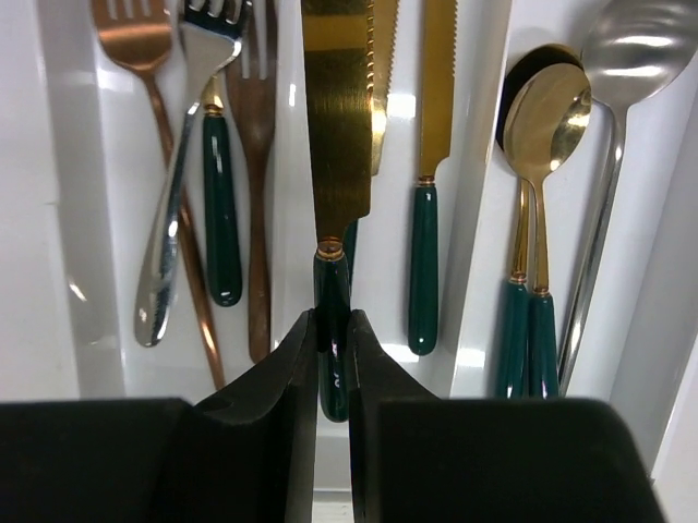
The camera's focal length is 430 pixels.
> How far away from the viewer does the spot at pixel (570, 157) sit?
19.4cm
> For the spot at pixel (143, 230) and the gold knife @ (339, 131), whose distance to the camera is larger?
the spot at pixel (143, 230)
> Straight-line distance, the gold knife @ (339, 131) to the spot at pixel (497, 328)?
14.7cm
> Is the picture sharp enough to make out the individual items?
Yes, the picture is reasonably sharp and the individual items are easy to make out.
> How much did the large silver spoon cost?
I can't tell what the silver spoon cost from a photo.
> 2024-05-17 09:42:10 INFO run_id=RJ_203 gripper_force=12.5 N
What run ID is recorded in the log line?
The run ID in the log line is RJ_203.
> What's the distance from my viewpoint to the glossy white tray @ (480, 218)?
19.1cm
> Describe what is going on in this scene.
A black gripper is over a white cutlery tray, lined up with a gold knife that has a green handle. Forks lie in the left section, knives in the middle and spoons on the right. The cutlery is a mix of gold with green handles, copper, brown and silver.
